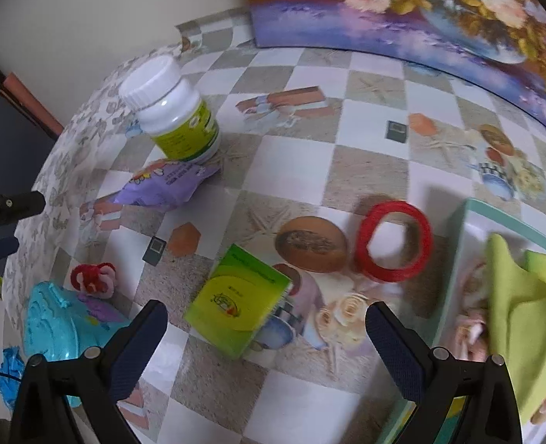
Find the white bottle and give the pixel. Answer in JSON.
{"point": [173, 121]}
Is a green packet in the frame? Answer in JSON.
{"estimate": true}
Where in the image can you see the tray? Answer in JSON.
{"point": [454, 265]}
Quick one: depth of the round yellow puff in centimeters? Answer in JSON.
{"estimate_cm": null}
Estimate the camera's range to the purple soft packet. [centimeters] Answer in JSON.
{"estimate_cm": 16.7}
